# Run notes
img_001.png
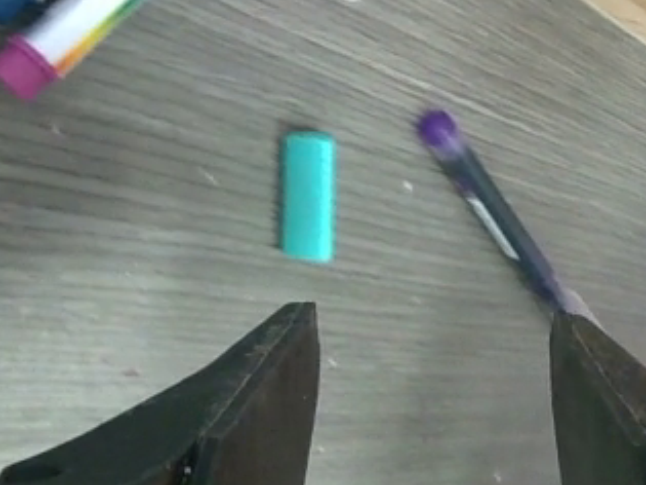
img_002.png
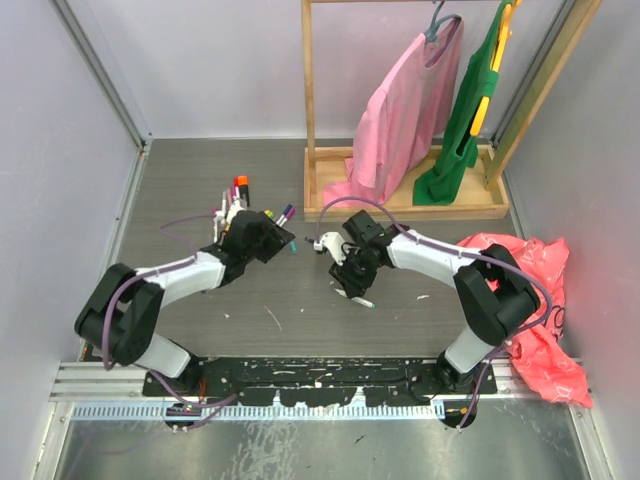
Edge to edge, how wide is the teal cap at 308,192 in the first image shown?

14 mm

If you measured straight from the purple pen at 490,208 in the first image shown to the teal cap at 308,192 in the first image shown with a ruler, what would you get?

68 mm

